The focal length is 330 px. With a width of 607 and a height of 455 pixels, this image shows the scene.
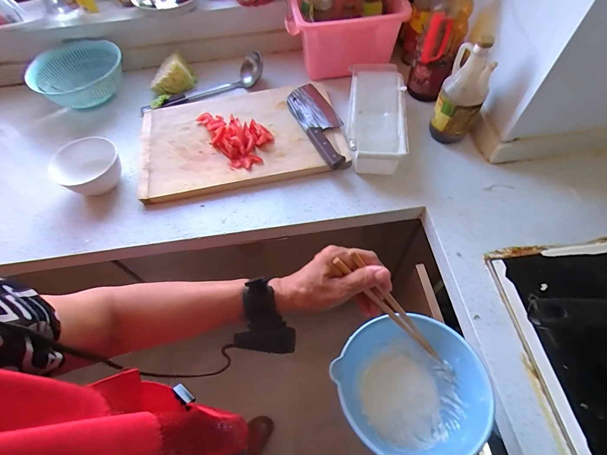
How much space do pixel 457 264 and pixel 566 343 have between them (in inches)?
7.50

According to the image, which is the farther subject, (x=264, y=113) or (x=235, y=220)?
(x=264, y=113)

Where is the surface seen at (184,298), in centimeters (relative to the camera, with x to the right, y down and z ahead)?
(-13.8, 8.2, 37.7)

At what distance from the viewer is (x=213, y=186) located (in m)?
0.67

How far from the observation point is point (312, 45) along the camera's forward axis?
77.0cm

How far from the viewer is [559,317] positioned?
1.133 feet

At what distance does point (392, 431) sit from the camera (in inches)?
16.84

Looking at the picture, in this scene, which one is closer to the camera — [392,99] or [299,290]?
[299,290]

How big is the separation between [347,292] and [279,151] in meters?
0.44

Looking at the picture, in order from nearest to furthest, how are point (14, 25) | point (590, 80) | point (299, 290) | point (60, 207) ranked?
point (299, 290)
point (590, 80)
point (60, 207)
point (14, 25)

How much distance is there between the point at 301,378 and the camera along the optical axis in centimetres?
118.3

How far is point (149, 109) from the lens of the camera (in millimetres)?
786

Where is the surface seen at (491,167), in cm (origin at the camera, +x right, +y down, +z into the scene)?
(40.4, -13.0, 70.0)

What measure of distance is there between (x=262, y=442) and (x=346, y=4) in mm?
1327

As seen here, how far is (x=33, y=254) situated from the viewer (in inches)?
24.25

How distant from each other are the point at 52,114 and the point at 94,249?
1.522ft

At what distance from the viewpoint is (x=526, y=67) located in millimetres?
590

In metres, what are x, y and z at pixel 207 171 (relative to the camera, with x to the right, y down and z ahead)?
(-0.201, -0.116, 0.680)

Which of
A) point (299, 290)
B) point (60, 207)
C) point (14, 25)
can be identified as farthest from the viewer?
point (14, 25)

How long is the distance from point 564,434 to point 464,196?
1.353 ft

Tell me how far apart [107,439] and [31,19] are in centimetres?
103.0

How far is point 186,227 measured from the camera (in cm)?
64.5

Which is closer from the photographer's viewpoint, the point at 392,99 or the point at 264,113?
the point at 392,99
